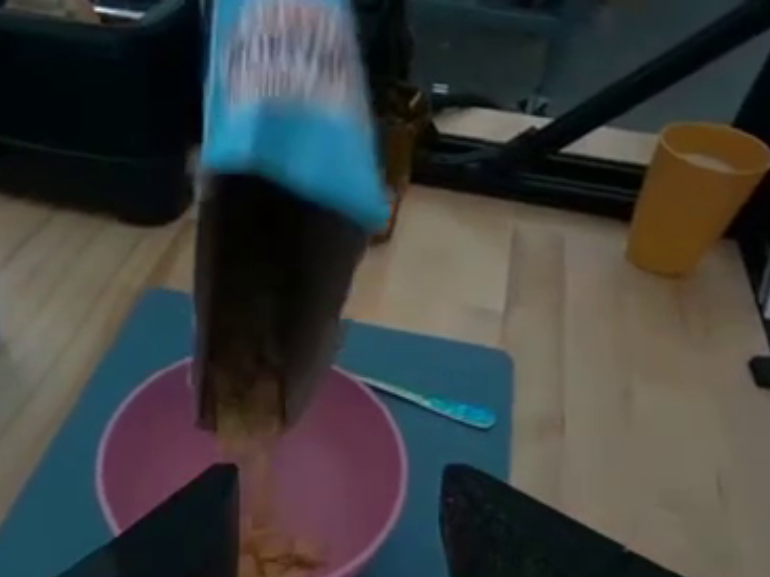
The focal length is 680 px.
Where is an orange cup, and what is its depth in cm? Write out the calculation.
Pixel: (712, 160)
Edges: (672, 275), (724, 126)
Apparent size = √((724 − 672)² + (275 − 126)²) = 158 px
Actual size ≈ 12.1 cm
Distance = focal length × actual size / apparent size = 680 × 12.1 / 158 = 52.1 cm
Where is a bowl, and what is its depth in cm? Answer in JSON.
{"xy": [338, 462], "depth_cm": 38.3}
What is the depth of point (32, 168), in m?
0.60
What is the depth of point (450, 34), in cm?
265.0
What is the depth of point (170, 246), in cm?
58.3
